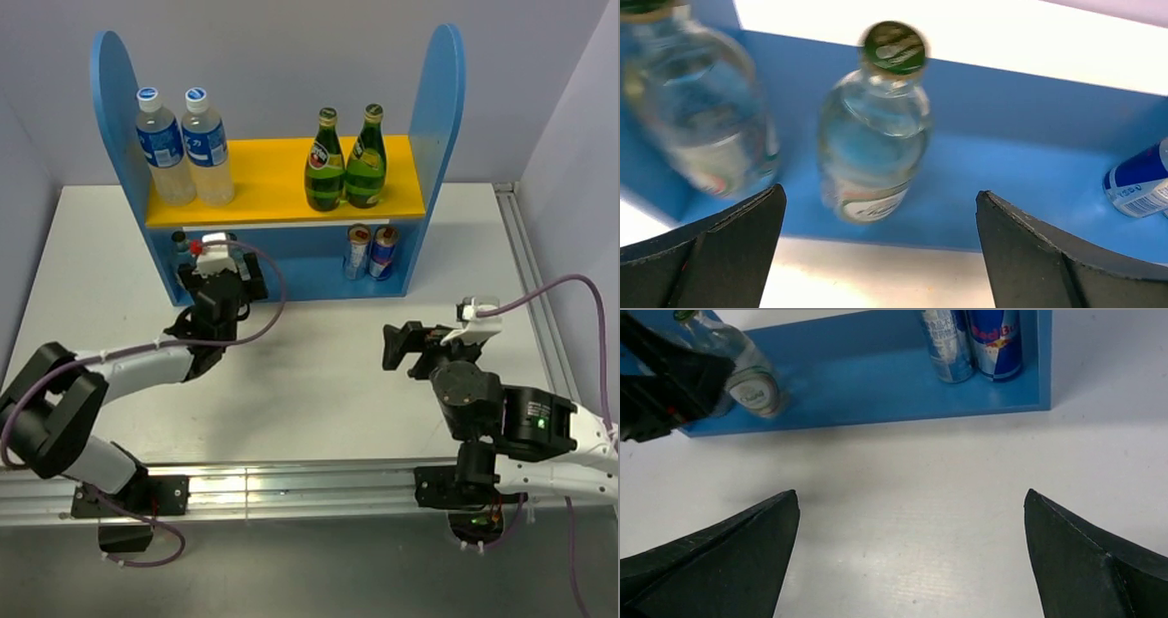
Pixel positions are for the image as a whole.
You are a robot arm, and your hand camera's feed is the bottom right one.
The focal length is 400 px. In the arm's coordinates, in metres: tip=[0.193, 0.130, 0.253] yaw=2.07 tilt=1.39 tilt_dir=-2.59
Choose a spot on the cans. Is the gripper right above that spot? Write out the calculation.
Cans: pixel (971, 316)
Going straight down, the gripper lands at: (992, 603)
Offset right in the image ~ 0.013 m, ignoring height (the point only appears left of the landing spot because of the viewpoint)
Offset up in the image ~ 0.251 m
Image right, in the arm's axes = (cos(yaw), sin(yaw)) = (cos(2.07), sin(2.07)) = (-0.479, 0.878)
Image up, in the arm's axes = (-sin(yaw), cos(yaw)) = (-0.878, -0.479)
Move = offset right * image right + offset up * image up = 0.013 * (-0.479, 0.878) + 0.251 * (-0.878, -0.479) = (-0.227, -0.109) m
Target = tip + move = (0.193, 0.130) + (-0.227, -0.109) = (-0.034, 0.021) m
Length of the move = sqrt((-0.227)**2 + (-0.109)**2) = 0.252 m
Lined up (within 0.02 m)? 0.252 >= 0.02, so no
